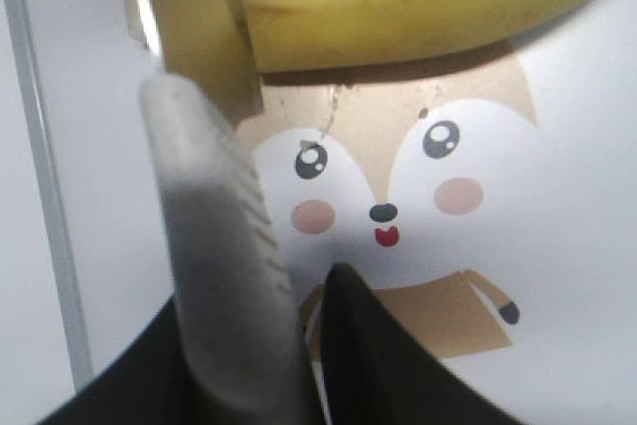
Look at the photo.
how far the banana near [324, 8] from gripper fingers
(Unit: cm) A rough figure will do. Answer: 7
